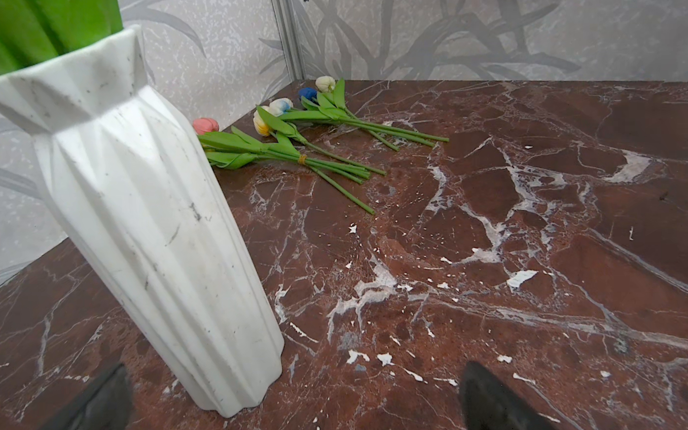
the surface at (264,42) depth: 755 mm
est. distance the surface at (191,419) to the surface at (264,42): 740 mm
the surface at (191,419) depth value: 251 mm
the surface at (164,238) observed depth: 158 mm
